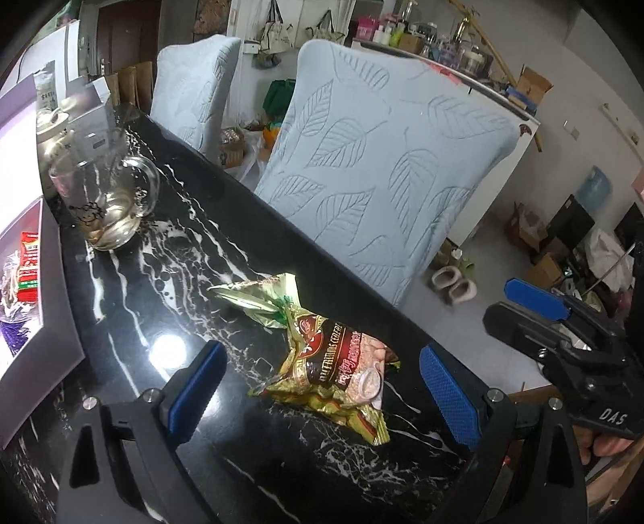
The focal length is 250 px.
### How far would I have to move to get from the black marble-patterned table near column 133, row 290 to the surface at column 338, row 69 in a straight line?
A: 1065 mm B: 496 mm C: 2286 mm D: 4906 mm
B

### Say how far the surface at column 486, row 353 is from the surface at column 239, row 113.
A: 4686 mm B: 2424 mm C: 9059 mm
B

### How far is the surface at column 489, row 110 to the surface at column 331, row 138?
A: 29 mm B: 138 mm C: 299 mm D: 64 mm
C

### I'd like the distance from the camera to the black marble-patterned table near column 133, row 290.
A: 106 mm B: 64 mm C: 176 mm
C

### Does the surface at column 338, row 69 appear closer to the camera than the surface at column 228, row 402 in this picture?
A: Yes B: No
B

